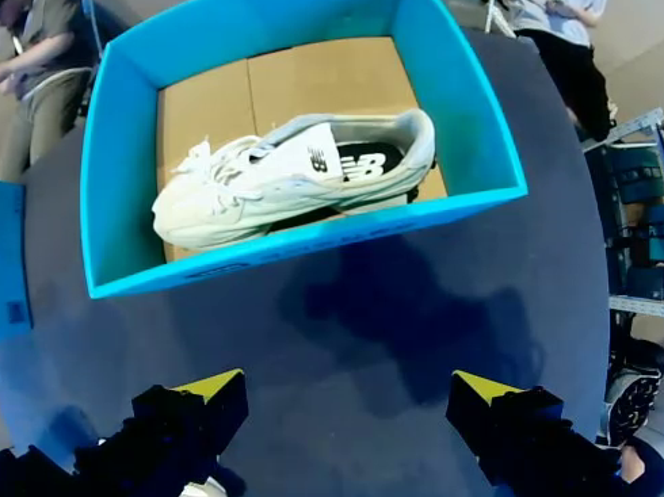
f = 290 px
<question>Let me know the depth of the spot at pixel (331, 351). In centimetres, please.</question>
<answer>31.3</answer>
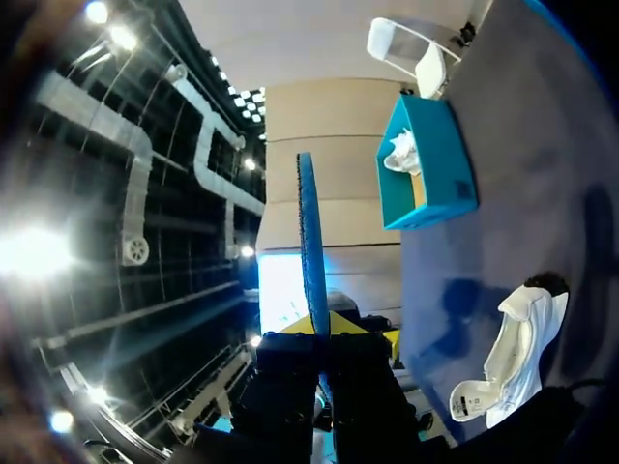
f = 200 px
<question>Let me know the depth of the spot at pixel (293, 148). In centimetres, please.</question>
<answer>233.2</answer>
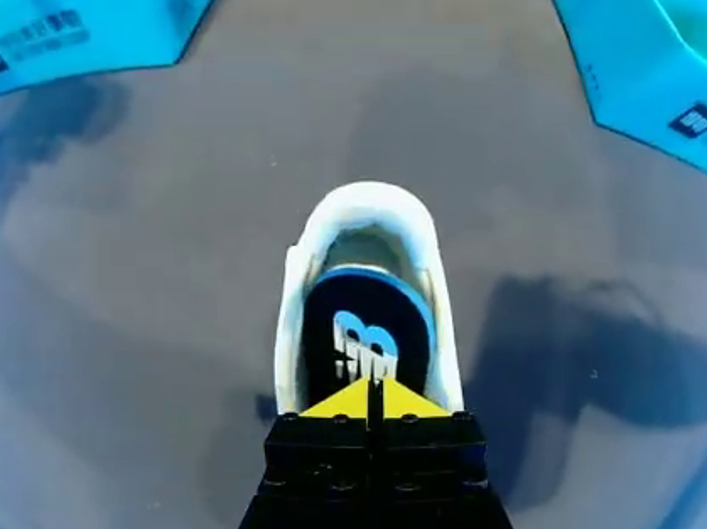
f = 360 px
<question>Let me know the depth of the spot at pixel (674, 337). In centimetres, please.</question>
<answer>24.2</answer>
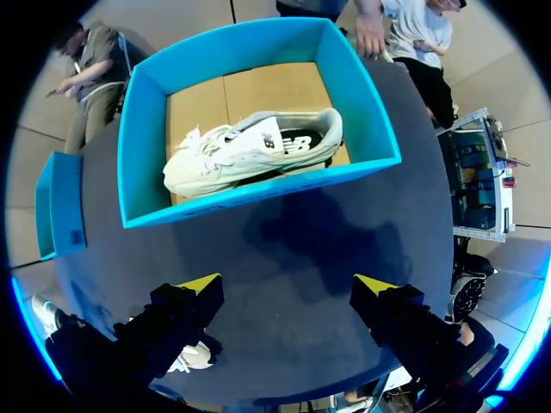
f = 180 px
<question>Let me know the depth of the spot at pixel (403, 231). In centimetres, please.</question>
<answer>34.0</answer>
